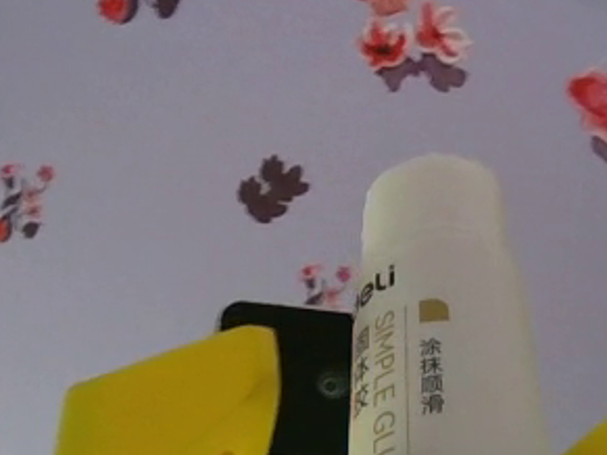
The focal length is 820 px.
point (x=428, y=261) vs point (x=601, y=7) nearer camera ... point (x=428, y=261)
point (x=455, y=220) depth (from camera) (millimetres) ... 115
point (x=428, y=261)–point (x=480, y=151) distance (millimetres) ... 587
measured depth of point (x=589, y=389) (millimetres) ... 654
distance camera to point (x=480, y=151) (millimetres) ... 675
